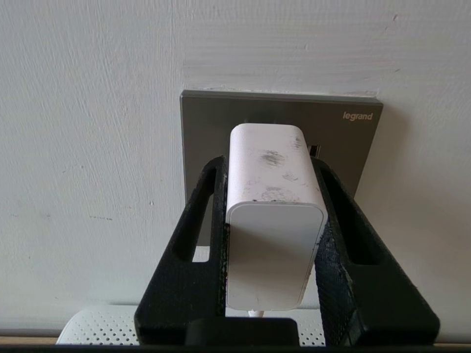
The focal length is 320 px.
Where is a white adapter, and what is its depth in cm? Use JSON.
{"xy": [272, 236], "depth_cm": 9.8}
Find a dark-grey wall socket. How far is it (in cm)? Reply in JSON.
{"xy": [204, 128], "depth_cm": 13.4}
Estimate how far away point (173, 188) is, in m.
0.164
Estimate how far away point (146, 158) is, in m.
0.154
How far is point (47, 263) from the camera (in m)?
0.197
